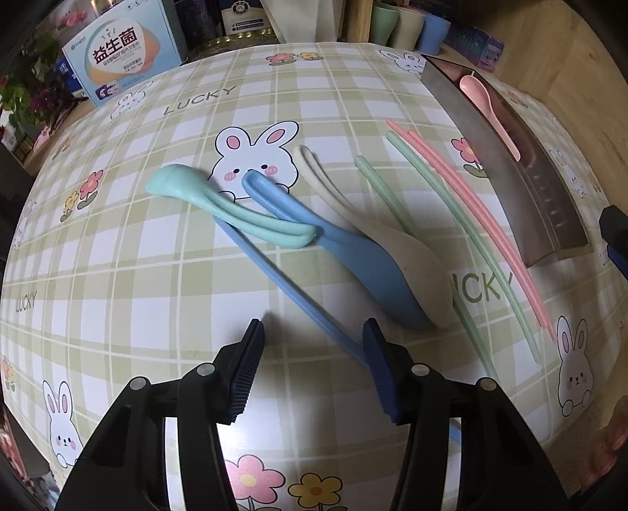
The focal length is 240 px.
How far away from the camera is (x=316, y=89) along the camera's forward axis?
21.3 cm

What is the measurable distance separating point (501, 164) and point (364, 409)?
8.31 inches

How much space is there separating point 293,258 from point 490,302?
0.137 meters

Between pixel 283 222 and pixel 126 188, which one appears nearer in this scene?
pixel 283 222

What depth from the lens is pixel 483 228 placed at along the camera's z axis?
15.1cm

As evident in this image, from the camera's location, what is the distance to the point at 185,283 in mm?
138

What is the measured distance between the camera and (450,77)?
221 mm

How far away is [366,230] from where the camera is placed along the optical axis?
13.5 cm

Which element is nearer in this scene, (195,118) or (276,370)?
(276,370)

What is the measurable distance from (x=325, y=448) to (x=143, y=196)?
0.745ft

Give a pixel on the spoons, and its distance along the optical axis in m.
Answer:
[274, 220], 0.142 m

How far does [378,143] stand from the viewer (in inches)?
7.06

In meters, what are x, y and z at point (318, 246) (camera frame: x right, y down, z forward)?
(0.004, -0.009, 0.146)

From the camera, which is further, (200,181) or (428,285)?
(200,181)

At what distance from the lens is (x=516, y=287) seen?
0.134 m

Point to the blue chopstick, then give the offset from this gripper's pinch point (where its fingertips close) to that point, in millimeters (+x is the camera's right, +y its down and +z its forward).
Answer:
(283,282), offset (-17, -23, 7)

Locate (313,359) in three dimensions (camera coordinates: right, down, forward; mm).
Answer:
(1, 52, 122)

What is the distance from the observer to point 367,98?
20.7 centimetres

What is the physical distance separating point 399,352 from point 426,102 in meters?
0.269
